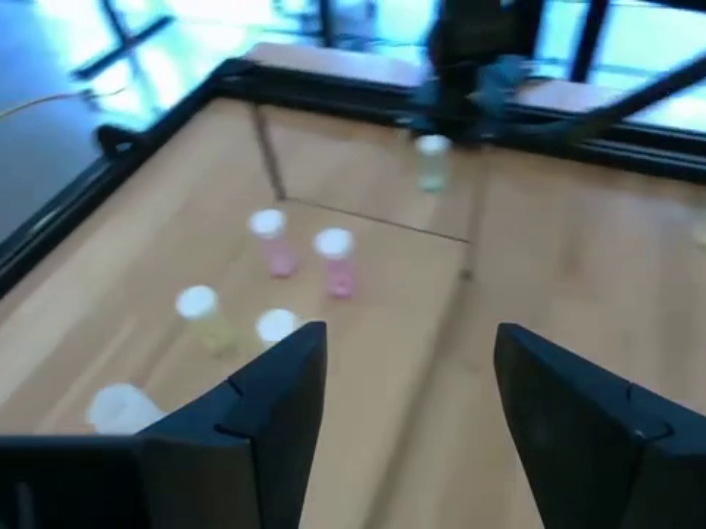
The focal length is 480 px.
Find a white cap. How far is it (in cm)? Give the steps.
Pixel: (197, 299)
Edge pixels: (177, 301), (216, 301)
Span in pixels = 216 - 177 = 39 px
True span ≈ 2.8 cm
Distance = focal length · true span / span in pixels = 480 · 2.8 / 39 = 34.5 cm
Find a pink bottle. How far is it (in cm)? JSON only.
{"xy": [266, 222], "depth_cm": 38.3}
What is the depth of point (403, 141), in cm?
61.8
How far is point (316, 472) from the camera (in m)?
0.317
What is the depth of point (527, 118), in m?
0.604
